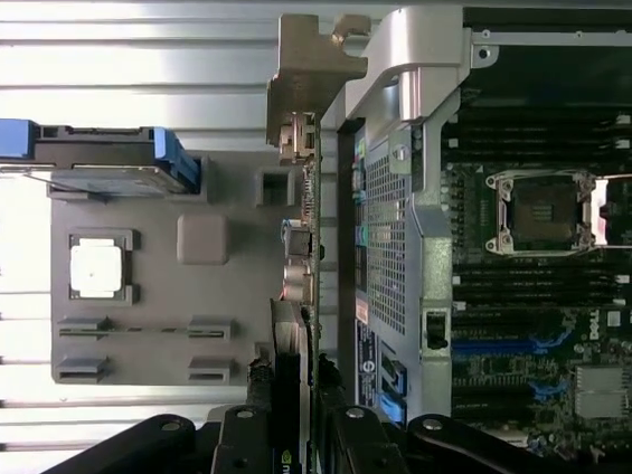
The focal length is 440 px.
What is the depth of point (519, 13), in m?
0.23
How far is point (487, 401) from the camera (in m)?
0.39
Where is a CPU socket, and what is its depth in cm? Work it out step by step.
Location: (548, 208)
Endpoints: (497, 213), (599, 213)
Size in pixels = 599 - 497 = 102 px
Physical size ≈ 8.8 cm
Distance from the camera = focal length * physical size / size in pixels = 440 * 8.8 / 102 = 38.0 cm
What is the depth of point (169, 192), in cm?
34.5
